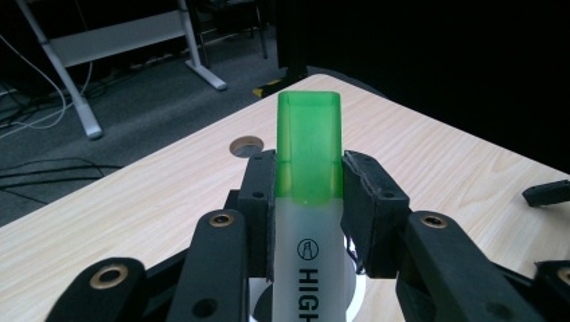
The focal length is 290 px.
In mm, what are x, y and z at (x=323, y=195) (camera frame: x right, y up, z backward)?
(12, -11, -95)

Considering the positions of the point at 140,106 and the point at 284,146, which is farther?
the point at 140,106

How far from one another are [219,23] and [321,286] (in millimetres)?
2739

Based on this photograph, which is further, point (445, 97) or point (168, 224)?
point (445, 97)

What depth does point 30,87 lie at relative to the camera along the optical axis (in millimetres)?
1743

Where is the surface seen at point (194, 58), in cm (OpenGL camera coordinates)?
(-62.0, 70.3, -198.4)

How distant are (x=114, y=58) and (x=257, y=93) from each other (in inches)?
43.46

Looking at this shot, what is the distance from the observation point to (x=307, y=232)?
93mm

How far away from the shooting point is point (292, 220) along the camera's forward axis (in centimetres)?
9.4

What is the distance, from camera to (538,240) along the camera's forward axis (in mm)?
298

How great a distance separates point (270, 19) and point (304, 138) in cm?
278.0

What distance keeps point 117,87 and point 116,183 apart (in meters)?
1.89

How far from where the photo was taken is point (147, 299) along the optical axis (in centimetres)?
6.2

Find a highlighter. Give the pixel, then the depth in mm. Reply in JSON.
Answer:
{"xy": [308, 201], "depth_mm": 95}

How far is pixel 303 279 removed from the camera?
3.59 inches

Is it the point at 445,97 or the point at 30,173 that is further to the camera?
the point at 30,173

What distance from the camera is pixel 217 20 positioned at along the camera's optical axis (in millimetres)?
2456

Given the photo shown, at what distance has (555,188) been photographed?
0.997ft
